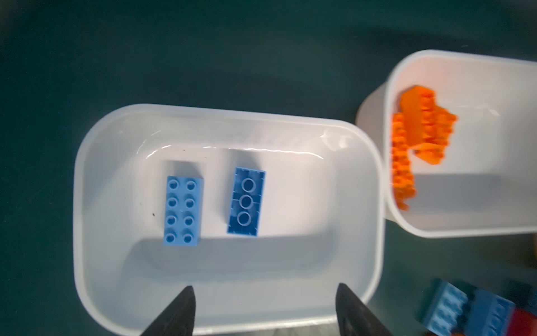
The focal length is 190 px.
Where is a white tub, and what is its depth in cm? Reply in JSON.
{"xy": [265, 281], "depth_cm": 20.0}
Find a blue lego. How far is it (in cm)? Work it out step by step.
Location: (183, 188)
Edge pixels: (165, 210), (200, 213)
Size in the image = √((200 − 165)² + (213 − 210)²) = 35 px
Real size ≈ 3.3 cm
Distance from the camera = focal length × real size / size in the image = 190 × 3.3 / 35 = 17.9 cm
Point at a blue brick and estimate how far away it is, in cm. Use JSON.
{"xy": [450, 299], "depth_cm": 24.4}
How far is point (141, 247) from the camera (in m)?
0.187
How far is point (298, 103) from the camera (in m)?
0.218
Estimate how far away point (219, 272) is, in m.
0.201
